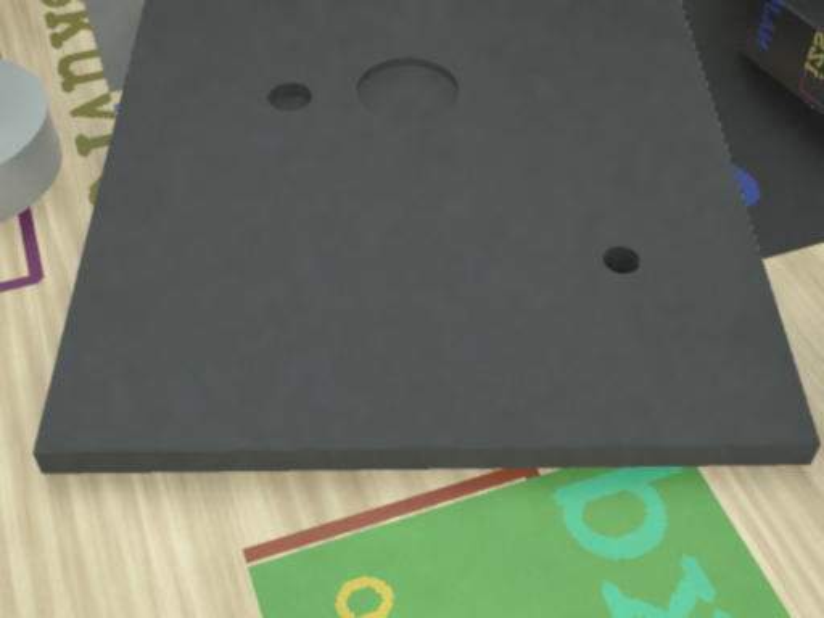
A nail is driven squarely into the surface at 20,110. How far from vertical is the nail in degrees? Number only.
0

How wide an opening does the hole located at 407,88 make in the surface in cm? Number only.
3

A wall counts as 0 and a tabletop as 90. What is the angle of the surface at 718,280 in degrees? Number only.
90

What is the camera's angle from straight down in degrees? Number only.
41

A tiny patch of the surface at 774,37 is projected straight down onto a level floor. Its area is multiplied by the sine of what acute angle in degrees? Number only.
0

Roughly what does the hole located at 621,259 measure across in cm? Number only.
1

